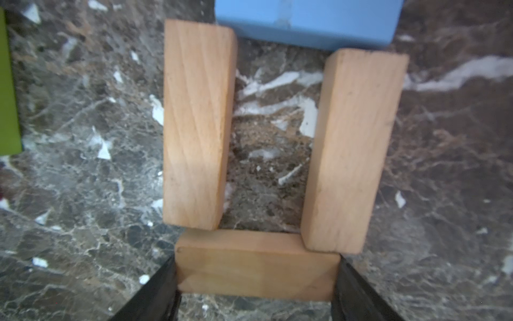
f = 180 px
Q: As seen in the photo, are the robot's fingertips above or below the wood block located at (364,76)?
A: Below
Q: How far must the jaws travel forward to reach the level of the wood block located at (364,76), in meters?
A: 0.007 m
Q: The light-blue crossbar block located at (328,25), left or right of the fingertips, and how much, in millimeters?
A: 24 mm right
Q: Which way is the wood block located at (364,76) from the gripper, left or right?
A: Right
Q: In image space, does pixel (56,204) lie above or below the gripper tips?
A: Above
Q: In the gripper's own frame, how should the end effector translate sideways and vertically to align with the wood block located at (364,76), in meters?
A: 0.038 m right and 0.084 m up
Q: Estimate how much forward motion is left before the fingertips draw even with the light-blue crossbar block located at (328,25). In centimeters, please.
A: 1.1 cm
